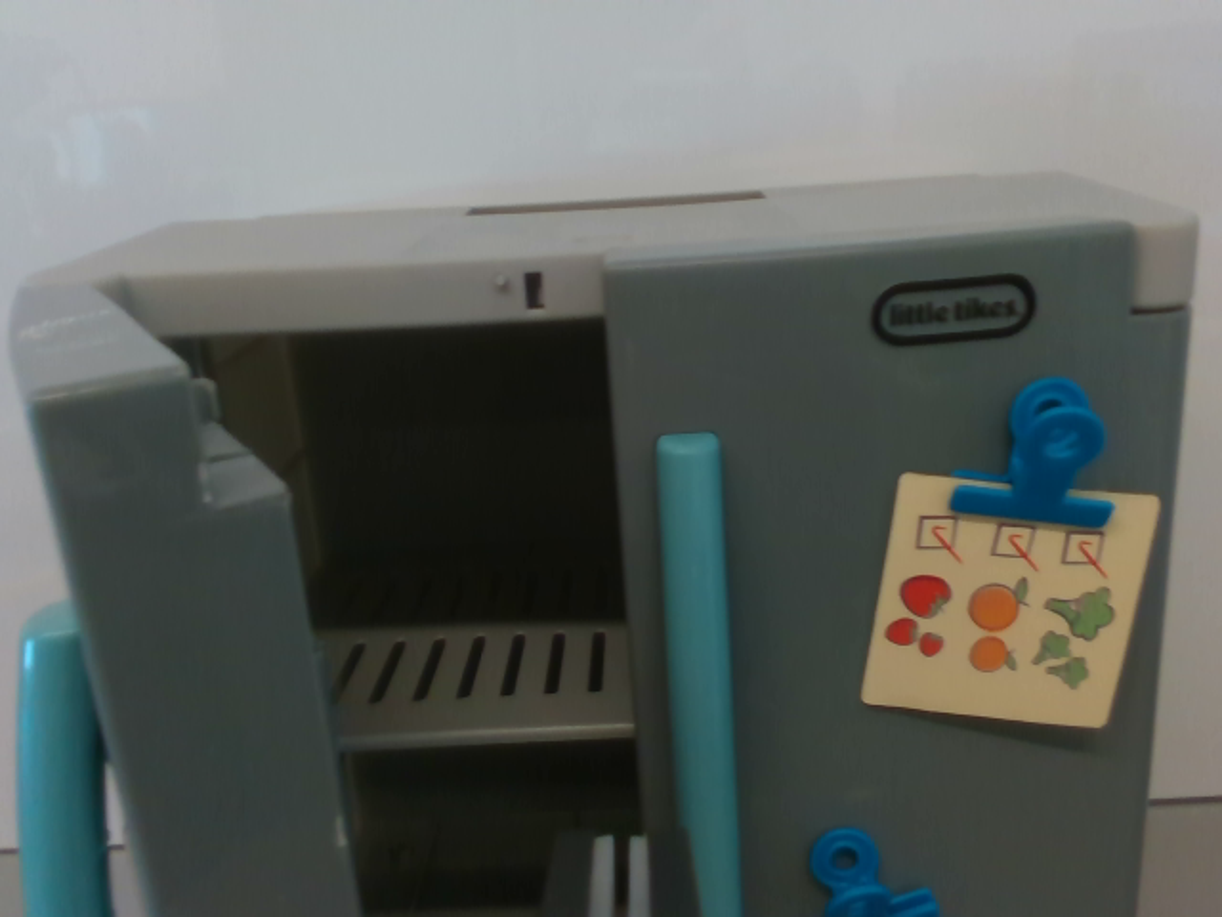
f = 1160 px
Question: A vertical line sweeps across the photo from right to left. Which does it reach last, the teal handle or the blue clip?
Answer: the teal handle

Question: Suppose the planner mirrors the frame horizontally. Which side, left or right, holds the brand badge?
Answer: left

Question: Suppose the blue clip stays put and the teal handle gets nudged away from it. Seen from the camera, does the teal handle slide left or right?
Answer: left

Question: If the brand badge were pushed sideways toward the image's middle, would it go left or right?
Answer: left

